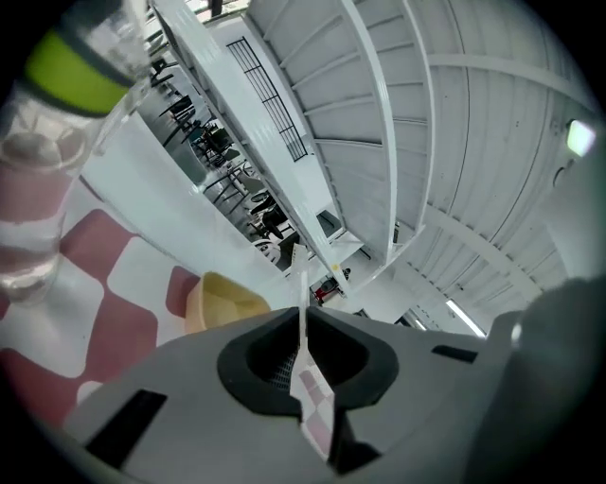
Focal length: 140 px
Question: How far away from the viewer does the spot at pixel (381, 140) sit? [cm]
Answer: 46.0 cm

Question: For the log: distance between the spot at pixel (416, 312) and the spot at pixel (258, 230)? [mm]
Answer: 5687 mm

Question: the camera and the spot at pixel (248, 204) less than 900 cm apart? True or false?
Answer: true

